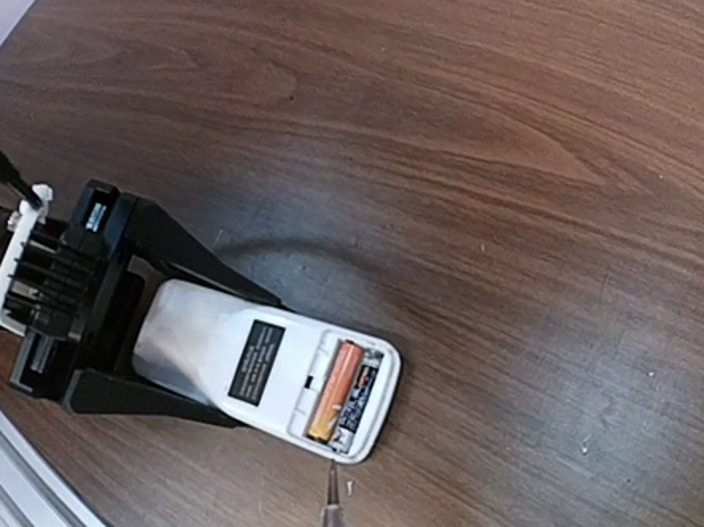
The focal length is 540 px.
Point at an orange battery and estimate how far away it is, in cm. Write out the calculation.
Pixel: (350, 356)
Opposite edges: (318, 439), (354, 344)
Span in pixels = √((354 − 318)² + (439 − 344)²) = 102 px
Real span ≈ 4.3 cm
Distance = focal length × real span / span in pixels = 540 × 4.3 / 102 = 22.8 cm
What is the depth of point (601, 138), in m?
0.225
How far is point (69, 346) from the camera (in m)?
0.219
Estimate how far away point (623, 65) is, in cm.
22.8
